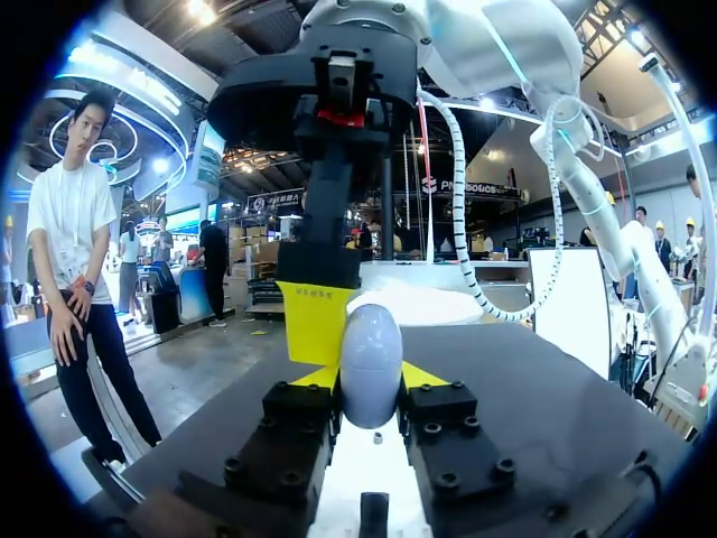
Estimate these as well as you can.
Question: In this picture, how far from the camera is the spot at pixel (273,304) (m)? A rough figure will do. Return JSON.
Answer: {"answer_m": 3.1}

Question: what depth is the spot at pixel (259,290) at
(in m) A rough figure will do. Return JSON.
Answer: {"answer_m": 3.1}

Question: how far apart the spot at pixel (259,290) and the case at (370,365)
(in m) A rough figure will do. Return JSON.
Answer: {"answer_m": 3.4}

